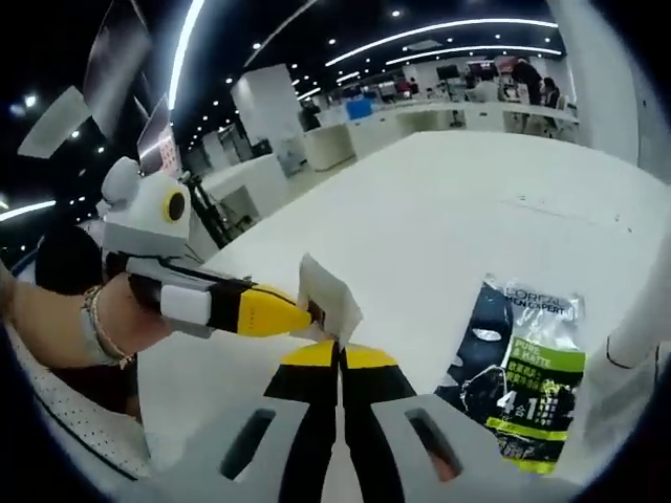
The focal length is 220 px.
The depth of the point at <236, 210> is 6.6 ft.
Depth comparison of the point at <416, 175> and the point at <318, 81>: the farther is the point at <318, 81>.
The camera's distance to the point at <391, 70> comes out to 13.1 ft.
